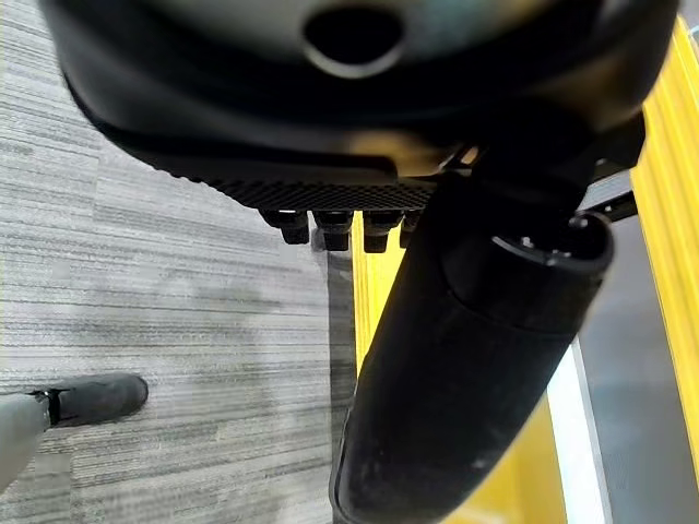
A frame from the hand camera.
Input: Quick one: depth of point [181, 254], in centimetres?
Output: That's 58.3 centimetres.
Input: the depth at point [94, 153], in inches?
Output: Roughly 21.9 inches from the viewpoint.
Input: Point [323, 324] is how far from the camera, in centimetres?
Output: I'd say 68.9 centimetres.
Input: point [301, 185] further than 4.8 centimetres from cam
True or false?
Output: True.
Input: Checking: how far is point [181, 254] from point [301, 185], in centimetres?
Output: 59.3 centimetres
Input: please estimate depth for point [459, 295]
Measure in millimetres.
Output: I'd say 62 millimetres.
